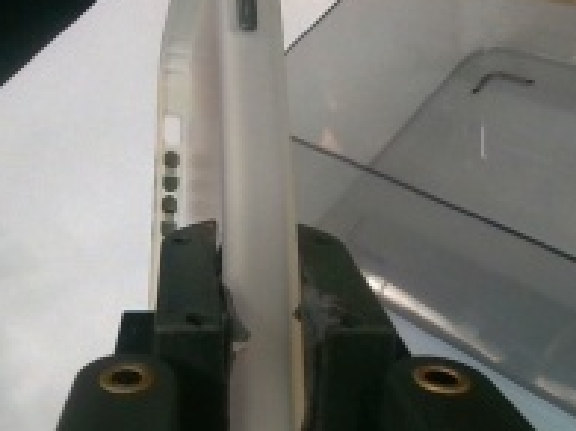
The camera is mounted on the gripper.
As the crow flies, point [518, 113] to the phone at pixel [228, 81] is 26.6 cm.
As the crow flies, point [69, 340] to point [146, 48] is 22.9 cm.
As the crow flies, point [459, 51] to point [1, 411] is 30.4 cm.
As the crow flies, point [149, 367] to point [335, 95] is 22.9 cm.
